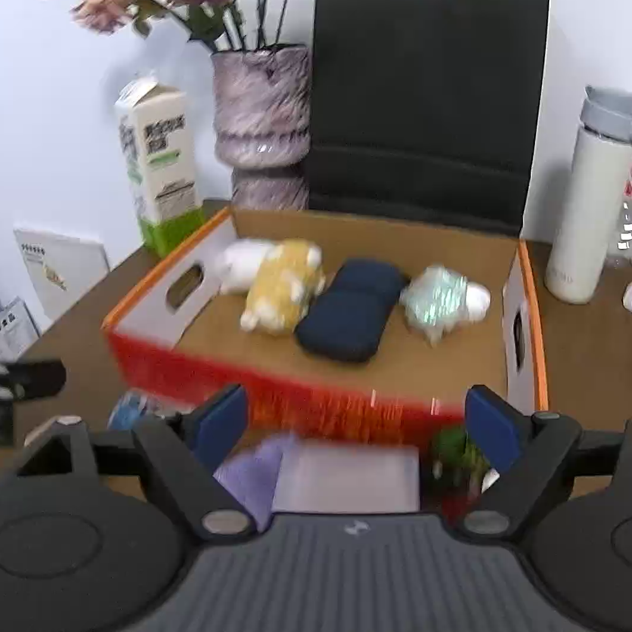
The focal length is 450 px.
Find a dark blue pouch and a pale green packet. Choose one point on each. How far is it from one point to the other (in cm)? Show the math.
Dark blue pouch: at (350, 313), depth: about 39.1 cm
Pale green packet: at (440, 301), depth: about 38.3 cm
Gap across the image: about 7.9 cm
Depth gap = 39.1 - 38.3 = 0.8 cm
Distance = sqrt(gap across the image^2 + depth gap^2) = sqrt(7.9^2 + 0.8^2) = 7.9 cm
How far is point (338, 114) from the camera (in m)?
0.473
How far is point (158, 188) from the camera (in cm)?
48.7
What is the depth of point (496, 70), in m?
0.392
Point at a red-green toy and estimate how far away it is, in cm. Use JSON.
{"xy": [458, 459], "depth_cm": 26.9}
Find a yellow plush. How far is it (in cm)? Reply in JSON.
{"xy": [282, 292], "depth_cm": 39.7}
